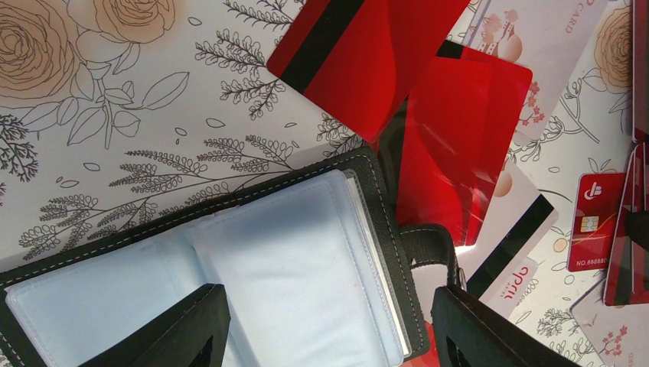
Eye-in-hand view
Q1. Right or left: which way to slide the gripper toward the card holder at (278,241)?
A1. Left for the card holder at (278,241).

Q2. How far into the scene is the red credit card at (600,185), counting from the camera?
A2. 17.2 cm.

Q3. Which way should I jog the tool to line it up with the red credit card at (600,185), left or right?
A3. Right, as far as I can tell.

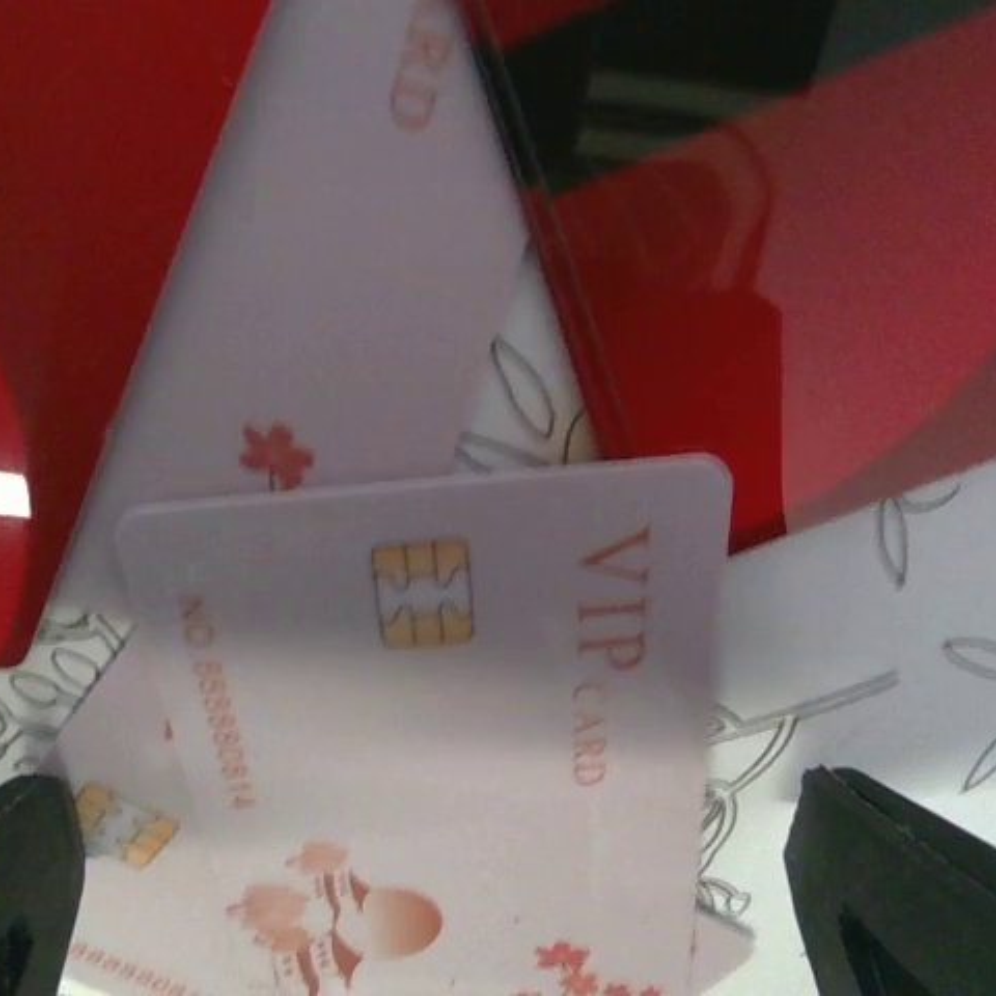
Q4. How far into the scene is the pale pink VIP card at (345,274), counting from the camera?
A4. 7.1 cm.

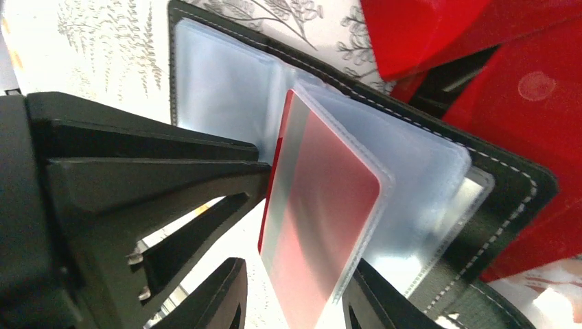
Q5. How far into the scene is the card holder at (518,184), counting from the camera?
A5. 7.3 cm.

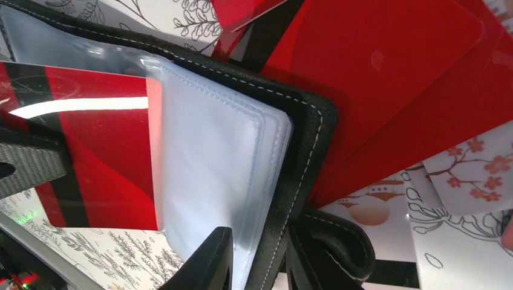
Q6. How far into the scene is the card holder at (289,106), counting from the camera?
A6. 7.3 cm.

